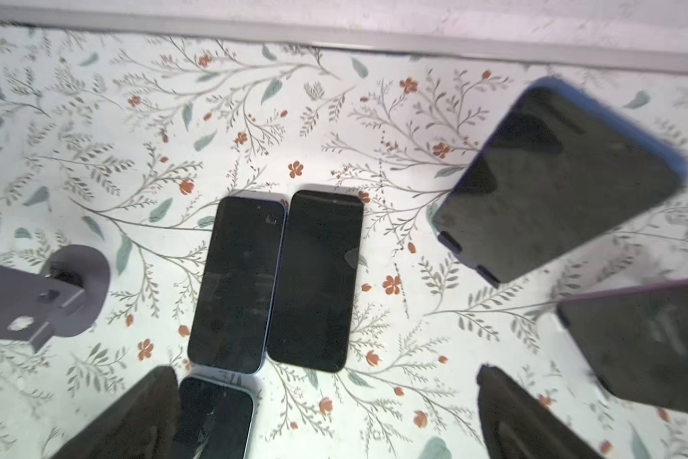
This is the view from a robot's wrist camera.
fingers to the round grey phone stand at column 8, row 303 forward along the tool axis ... 12.7 cm
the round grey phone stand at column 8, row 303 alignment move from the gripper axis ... 24.5 cm to the left, 8.7 cm down
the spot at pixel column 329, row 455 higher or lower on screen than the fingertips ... lower
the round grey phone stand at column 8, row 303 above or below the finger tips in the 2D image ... above
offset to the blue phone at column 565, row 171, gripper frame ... 11.6 cm to the right, 3.2 cm up, 7.9 cm forward
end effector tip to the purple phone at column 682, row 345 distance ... 21.6 cm
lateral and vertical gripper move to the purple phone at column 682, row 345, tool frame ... 19.9 cm to the right, 5.8 cm down
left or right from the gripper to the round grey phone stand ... left
